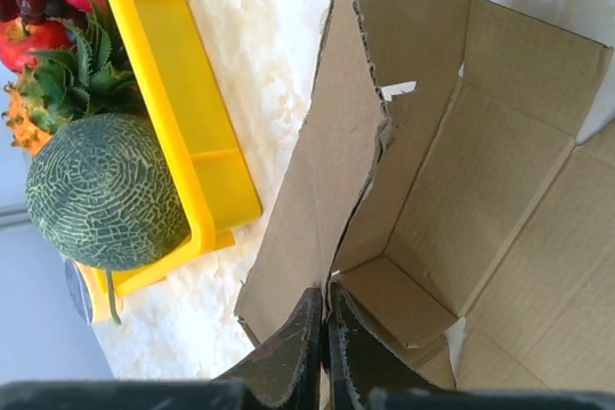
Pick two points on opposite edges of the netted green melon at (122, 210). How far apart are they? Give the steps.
Real span ≈ 11.1 cm
Edges: (57, 133), (162, 256)
Apparent span = sqrt((162 - 57)^2 + (256 - 133)^2) = 162 px
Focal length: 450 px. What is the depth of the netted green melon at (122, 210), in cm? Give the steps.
Depth = focal length * real span / apparent span = 450 * 11.1 / 162 = 30.8 cm
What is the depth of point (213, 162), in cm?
30.7
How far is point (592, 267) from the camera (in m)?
0.18
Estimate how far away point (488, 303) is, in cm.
21.7
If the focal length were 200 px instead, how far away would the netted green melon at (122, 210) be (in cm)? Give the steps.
Depth = focal length * real span / apparent span = 200 * 11.1 / 162 = 13.7 cm
